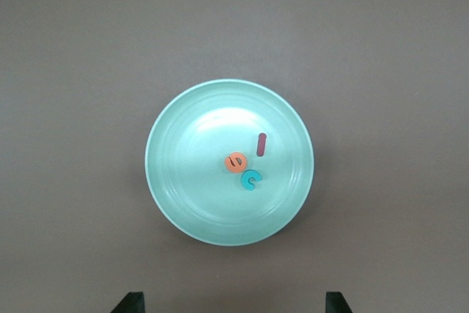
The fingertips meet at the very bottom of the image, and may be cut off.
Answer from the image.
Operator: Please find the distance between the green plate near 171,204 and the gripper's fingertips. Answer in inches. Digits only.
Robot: 9.2
